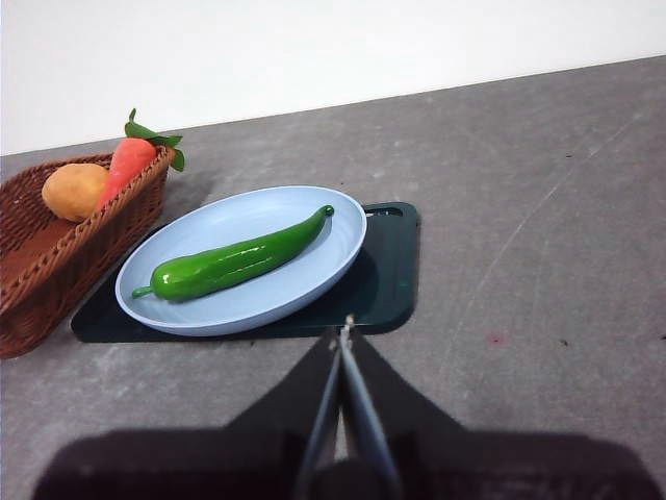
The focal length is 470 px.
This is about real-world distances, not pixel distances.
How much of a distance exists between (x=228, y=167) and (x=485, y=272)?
386 mm

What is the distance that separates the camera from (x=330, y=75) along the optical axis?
0.71m

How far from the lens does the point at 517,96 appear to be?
607 mm

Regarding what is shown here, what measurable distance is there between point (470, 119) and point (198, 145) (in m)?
0.39

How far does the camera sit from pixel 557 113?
0.54 m

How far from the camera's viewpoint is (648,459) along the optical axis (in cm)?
20.5

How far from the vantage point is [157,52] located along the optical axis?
2.402 feet

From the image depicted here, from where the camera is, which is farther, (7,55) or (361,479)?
(7,55)

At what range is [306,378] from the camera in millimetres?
96

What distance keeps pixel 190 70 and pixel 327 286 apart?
571 mm

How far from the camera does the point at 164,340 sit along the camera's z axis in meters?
0.34

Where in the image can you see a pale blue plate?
(311,285)

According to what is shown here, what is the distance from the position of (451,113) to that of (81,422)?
52.0 cm

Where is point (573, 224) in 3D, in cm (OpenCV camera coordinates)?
(17.5, -1.8, 35.5)

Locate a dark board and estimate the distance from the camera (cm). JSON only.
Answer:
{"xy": [390, 271], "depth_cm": 35.0}

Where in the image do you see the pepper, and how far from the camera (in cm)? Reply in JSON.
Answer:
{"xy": [234, 260], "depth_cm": 35.5}

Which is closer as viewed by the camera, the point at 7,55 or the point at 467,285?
the point at 467,285

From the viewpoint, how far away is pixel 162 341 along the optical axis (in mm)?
340

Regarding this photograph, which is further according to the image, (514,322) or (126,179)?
(126,179)

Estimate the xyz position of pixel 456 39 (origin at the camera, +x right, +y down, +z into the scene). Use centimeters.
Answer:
(16.0, -29.3, 65.9)
